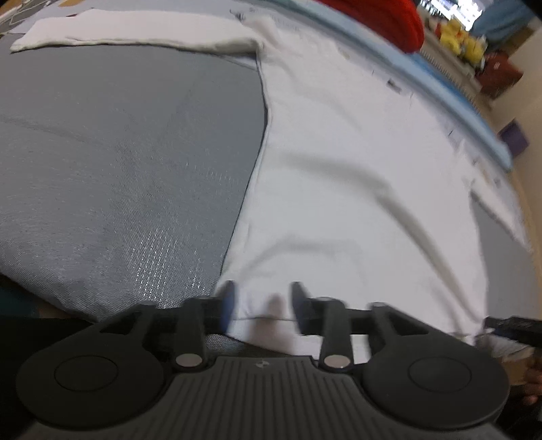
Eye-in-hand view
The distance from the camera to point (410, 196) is 0.321 metres.
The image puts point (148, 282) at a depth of 0.169 metres.
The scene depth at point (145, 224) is 0.185 metres.
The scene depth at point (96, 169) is 0.186 metres.
